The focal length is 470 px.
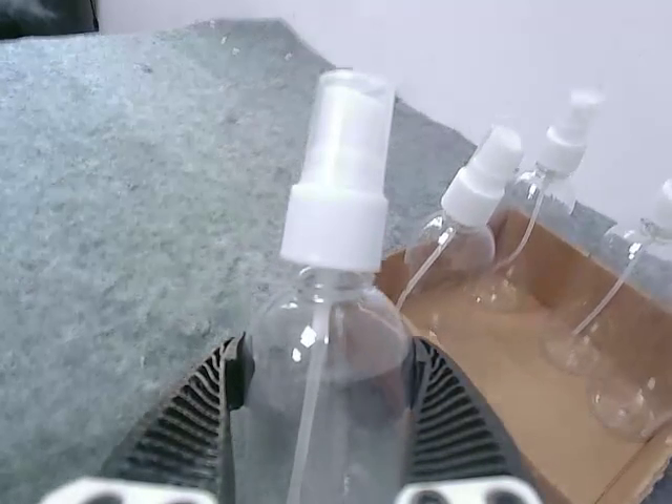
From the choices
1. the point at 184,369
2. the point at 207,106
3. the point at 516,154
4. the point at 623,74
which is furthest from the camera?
the point at 207,106

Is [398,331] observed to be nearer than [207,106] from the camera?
Yes

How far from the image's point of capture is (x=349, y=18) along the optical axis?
608 millimetres

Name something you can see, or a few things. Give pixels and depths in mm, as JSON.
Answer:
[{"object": "bottle", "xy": [320, 357], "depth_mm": 108}]

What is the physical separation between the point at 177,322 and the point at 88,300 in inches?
2.17

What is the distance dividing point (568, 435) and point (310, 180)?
24.3 centimetres

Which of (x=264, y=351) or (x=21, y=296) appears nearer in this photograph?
(x=264, y=351)

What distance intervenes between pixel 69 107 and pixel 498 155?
414mm

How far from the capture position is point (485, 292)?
34.6 centimetres

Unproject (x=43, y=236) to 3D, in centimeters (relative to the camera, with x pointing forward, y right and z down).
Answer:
(31.5, -20.1, -1.1)

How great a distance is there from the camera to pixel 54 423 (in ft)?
0.74

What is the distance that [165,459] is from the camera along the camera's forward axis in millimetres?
84

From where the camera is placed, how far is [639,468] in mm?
226

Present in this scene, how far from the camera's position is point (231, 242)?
0.34 meters

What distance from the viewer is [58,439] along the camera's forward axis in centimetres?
22.1

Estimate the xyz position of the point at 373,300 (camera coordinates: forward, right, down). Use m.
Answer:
(0.116, 0.006, 0.012)

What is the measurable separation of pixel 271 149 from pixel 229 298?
0.649ft

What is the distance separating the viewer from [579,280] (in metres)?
0.32
